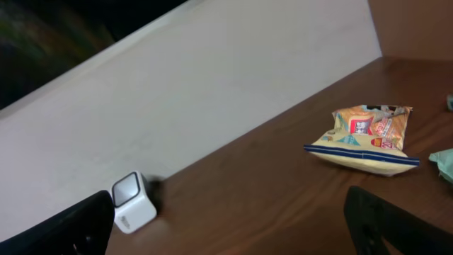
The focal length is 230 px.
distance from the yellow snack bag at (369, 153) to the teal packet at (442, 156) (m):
0.086
